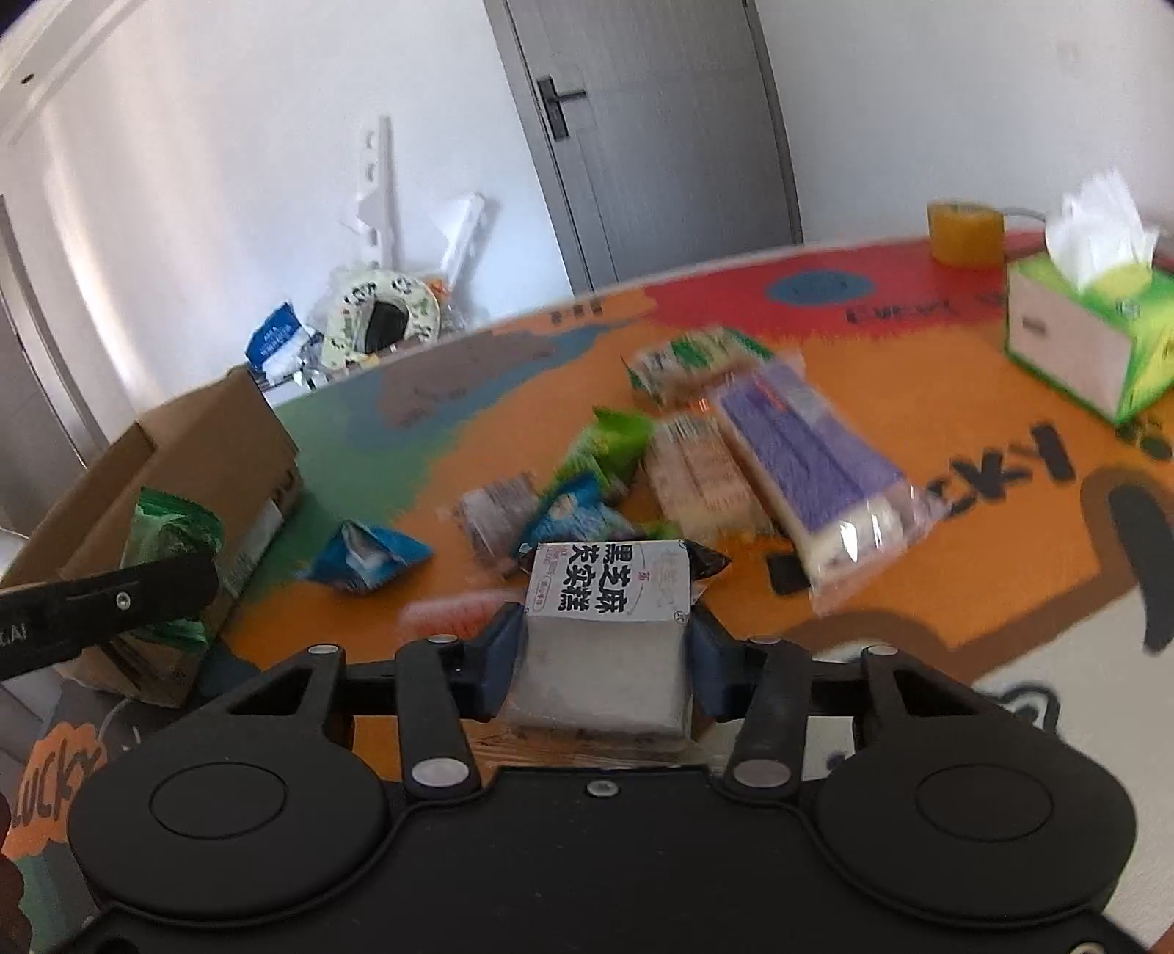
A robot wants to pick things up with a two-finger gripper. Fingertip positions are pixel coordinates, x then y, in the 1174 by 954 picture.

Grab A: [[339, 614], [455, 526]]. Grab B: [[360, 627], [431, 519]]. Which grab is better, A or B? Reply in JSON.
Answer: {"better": "B", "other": "slips"}

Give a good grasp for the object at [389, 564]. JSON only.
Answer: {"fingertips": [[346, 630], [417, 517]]}

